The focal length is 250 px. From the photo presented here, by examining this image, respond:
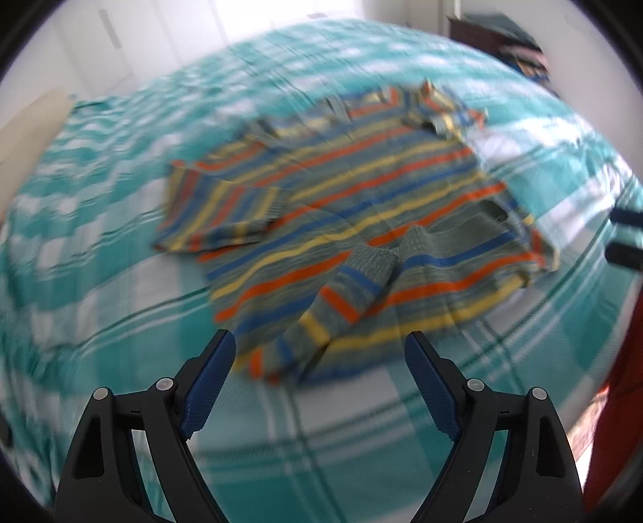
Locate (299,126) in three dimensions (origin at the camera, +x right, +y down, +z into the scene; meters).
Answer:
(-0.028, -0.204, 0.323)

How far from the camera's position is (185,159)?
1.130 feet

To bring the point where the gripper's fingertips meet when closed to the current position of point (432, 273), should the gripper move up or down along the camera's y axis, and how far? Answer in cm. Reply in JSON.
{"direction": "up", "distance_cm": 2.8}

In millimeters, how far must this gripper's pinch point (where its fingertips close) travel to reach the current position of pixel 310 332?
50

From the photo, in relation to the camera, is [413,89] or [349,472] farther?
[413,89]

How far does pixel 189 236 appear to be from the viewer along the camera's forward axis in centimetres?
25.3

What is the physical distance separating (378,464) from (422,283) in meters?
0.141

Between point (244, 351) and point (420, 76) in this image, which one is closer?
point (244, 351)

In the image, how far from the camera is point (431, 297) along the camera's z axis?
0.577 feet

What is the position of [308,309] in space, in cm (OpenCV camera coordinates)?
(-0.8, 3.3, 18.7)

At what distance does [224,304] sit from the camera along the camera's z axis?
0.210m

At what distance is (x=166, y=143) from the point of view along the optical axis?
0.388m

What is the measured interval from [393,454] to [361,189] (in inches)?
9.48

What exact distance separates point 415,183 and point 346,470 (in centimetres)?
26.7

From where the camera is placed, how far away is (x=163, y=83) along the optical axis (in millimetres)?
780

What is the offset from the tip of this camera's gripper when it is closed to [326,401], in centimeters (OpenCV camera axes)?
(0.6, 6.1, 2.6)

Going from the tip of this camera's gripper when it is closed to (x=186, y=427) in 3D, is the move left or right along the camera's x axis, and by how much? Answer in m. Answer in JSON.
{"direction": "left", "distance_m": 0.039}

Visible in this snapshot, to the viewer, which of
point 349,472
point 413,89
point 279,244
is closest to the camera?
point 349,472

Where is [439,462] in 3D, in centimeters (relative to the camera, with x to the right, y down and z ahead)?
(8.6, 13.9, 11.8)

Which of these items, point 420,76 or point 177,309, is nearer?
point 177,309

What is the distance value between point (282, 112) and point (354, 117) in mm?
125

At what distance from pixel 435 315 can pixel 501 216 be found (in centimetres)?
12.7

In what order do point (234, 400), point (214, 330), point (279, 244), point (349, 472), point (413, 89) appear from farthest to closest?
point (413, 89) > point (279, 244) > point (214, 330) > point (234, 400) > point (349, 472)

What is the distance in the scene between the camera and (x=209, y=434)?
0.505 feet

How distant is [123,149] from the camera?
17.24 inches

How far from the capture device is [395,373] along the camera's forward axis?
0.516 ft

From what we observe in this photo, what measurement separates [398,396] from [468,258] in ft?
0.416
